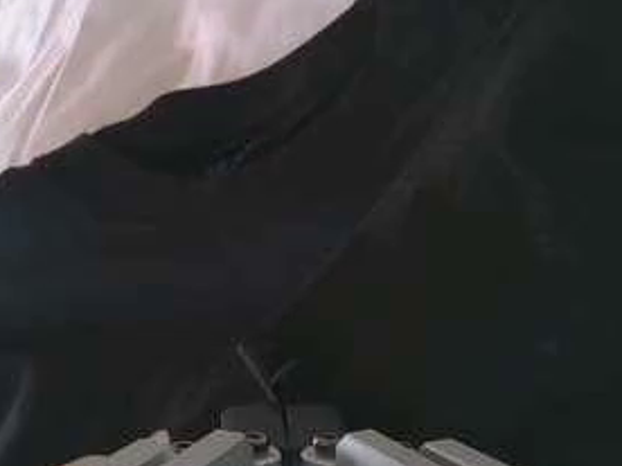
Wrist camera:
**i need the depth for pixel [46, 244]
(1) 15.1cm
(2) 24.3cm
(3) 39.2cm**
3

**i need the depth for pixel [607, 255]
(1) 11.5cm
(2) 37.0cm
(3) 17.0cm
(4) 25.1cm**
4

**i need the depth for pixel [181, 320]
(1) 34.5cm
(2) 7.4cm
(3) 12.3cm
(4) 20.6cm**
1

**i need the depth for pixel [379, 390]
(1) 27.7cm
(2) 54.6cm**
1

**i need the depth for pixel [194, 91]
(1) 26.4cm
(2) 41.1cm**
2

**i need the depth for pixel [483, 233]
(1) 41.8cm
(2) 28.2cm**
2

